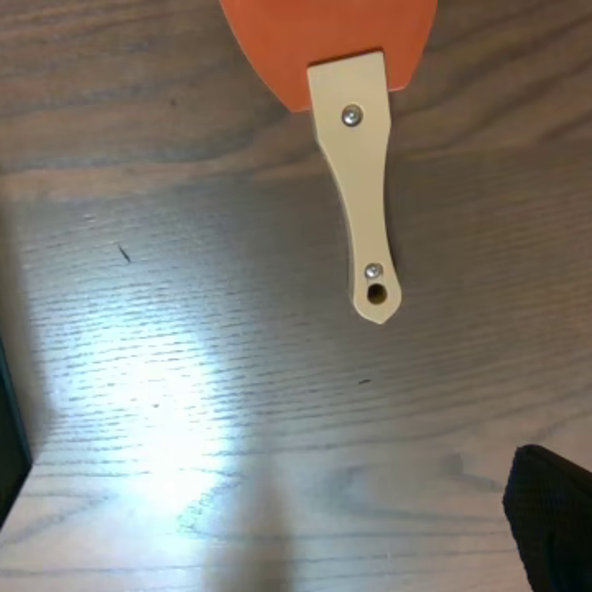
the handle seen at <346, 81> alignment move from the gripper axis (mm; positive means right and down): +41, -59
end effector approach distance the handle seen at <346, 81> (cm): 18
